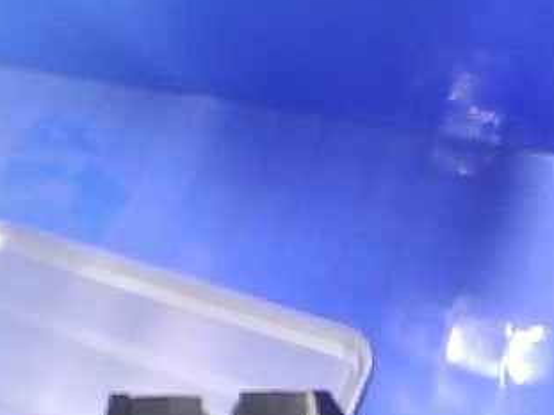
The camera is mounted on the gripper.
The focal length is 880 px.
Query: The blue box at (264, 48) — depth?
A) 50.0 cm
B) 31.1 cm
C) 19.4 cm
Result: A
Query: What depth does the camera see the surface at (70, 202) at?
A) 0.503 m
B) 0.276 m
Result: A
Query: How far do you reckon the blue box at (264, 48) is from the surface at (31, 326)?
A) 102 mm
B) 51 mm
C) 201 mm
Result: C
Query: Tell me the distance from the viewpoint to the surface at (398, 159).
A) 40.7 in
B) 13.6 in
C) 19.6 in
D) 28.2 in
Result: C
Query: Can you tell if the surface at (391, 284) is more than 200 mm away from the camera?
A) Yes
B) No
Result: A
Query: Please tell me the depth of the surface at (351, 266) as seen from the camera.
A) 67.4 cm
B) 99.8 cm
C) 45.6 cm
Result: C
